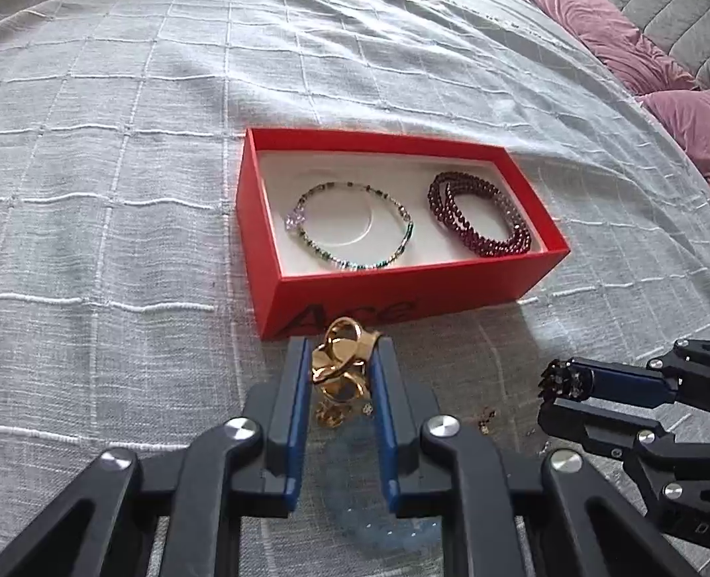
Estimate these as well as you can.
### How far does the point at (x=381, y=279) lie from the point of view of this shot, in cm? Round it.
17 cm.

### What's the depth to the point at (x=348, y=422), in cm? Round it.
19 cm.

### The point at (x=279, y=77) and the point at (x=437, y=191): distance, in cm? Round it.
19 cm.

